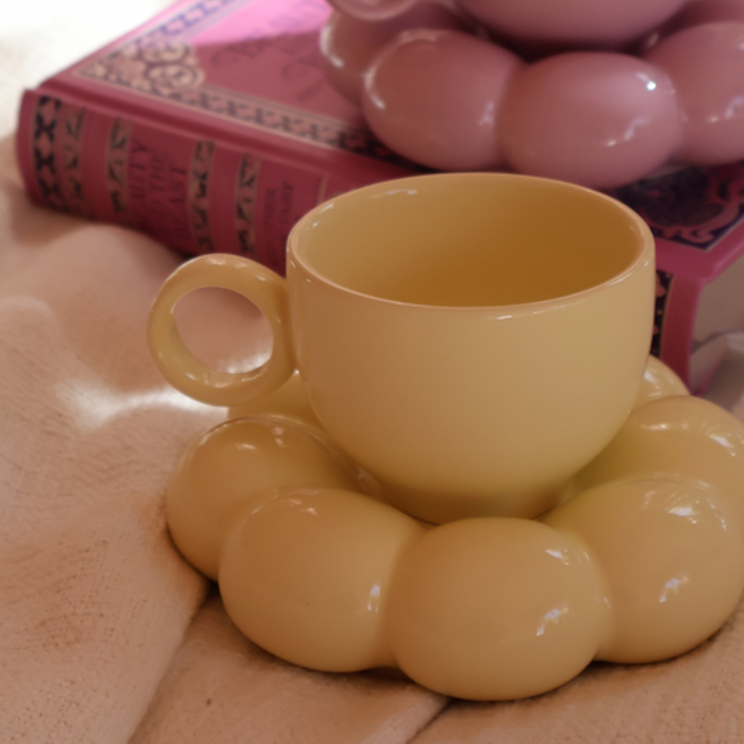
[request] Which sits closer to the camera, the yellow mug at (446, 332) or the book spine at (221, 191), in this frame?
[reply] yellow mug
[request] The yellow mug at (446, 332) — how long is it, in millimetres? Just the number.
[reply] 119
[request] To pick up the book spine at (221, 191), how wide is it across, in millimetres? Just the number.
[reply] 35
